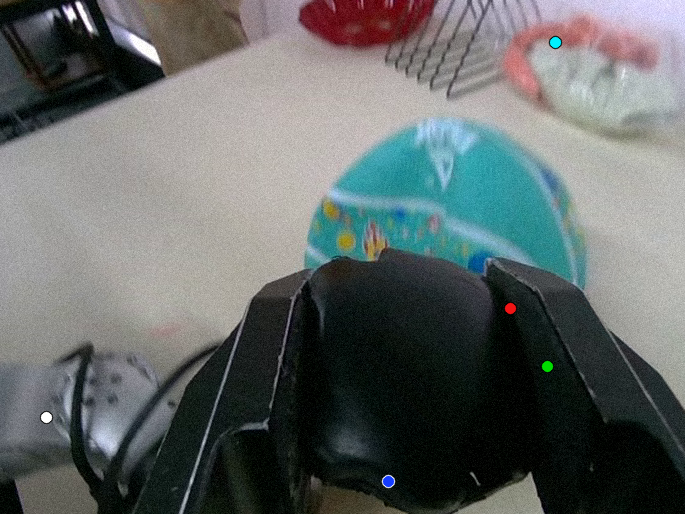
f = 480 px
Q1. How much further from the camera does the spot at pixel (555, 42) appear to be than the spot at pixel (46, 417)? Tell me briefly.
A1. Roughly 293 mm.

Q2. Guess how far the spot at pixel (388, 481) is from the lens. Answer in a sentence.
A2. It's roughly 64 mm from the lens.

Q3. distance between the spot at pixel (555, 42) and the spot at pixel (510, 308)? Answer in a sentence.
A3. My estimate is 598 mm.

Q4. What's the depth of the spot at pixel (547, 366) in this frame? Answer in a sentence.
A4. The spot at pixel (547, 366) sits about 66 mm away.

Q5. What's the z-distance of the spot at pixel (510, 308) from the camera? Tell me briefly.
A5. Looks like 80 mm.

